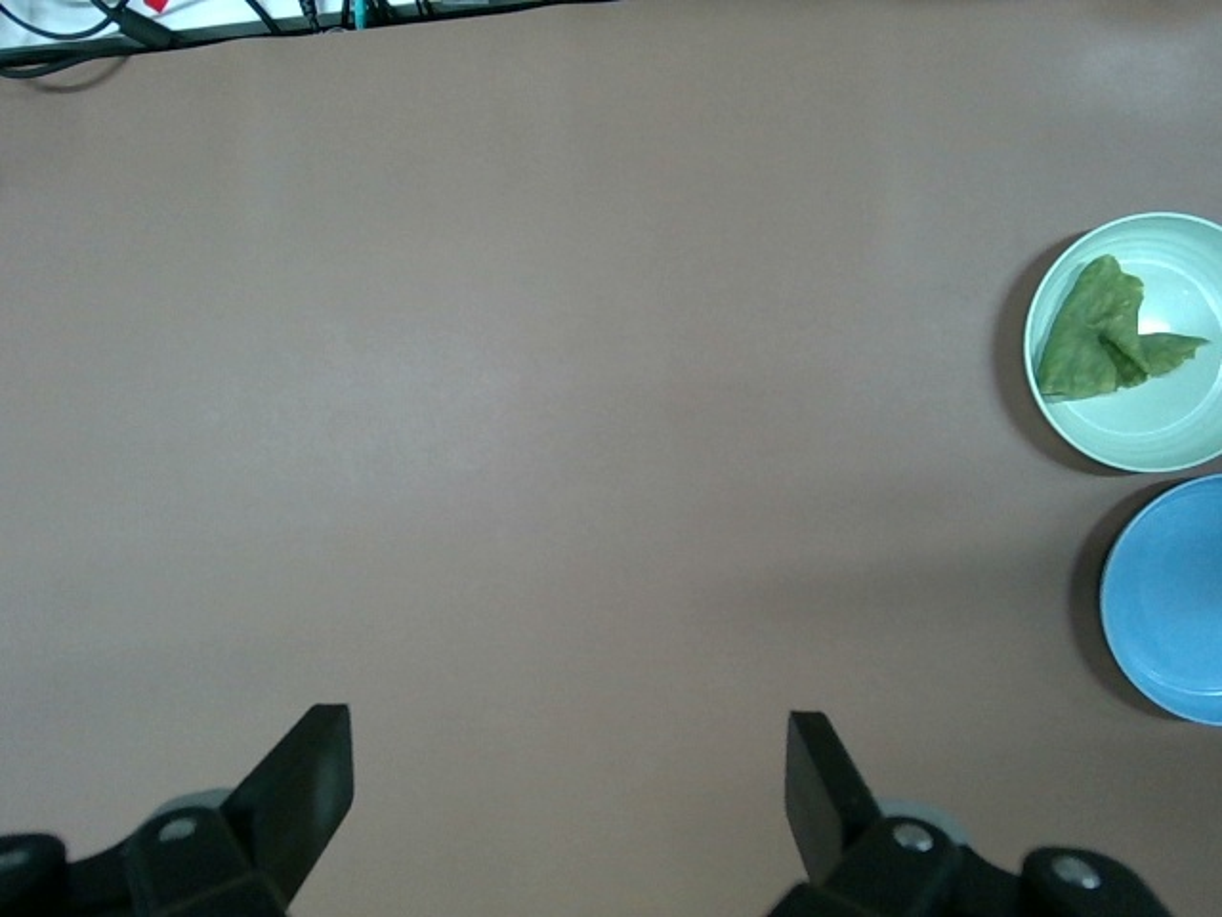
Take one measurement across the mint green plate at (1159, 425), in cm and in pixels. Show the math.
Physical size ~ 19.4 cm
Opposite edges: (1122, 218), (1122, 469)
Size in pixels = 469 - 218 = 251 px
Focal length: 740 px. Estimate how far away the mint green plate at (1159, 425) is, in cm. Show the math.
Depth = focal length * physical size / size in pixels = 740 * 19.4 / 251 = 57.2 cm
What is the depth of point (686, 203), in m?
0.599
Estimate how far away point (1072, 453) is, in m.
0.595
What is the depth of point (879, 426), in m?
0.599
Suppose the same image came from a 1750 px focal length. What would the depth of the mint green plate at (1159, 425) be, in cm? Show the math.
Depth = focal length * physical size / size in pixels = 1750 * 19.4 / 251 = 135.3 cm
